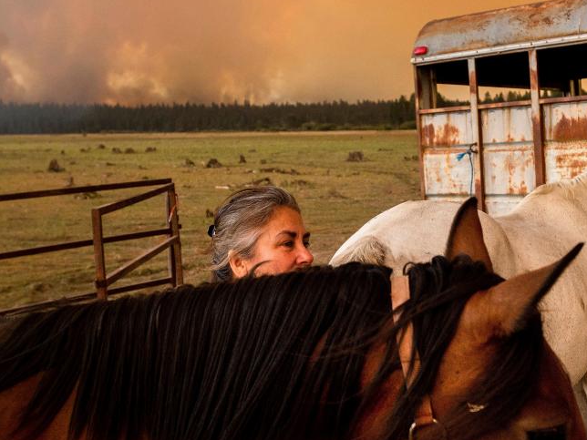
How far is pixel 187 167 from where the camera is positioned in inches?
1524

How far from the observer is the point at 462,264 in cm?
126

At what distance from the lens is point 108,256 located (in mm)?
16617

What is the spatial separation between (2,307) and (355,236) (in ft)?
32.4

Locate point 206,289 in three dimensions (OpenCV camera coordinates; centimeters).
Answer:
(-18, 14, 140)

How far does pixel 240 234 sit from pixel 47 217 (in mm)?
24551

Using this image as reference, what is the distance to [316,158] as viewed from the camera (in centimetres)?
4272

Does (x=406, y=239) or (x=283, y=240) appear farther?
(x=406, y=239)

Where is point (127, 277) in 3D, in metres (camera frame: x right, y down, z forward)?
(-3.55, 1.21, 14.35)

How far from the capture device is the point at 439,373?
1.19m

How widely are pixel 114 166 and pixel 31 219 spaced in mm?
15788

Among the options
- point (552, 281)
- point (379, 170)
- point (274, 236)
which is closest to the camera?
point (552, 281)

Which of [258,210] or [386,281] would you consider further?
[258,210]

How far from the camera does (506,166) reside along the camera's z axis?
16.0ft

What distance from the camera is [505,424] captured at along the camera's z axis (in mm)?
1163

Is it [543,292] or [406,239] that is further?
[406,239]

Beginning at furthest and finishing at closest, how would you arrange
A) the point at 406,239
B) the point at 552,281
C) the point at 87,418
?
the point at 406,239 > the point at 87,418 > the point at 552,281

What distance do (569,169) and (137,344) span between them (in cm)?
398

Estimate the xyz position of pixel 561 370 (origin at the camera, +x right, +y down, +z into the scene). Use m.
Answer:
(0.52, 0.29, 1.25)

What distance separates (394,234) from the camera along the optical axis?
3.02 metres

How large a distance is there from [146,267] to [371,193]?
13005 millimetres

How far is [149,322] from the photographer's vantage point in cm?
137

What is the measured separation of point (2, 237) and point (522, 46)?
18920mm
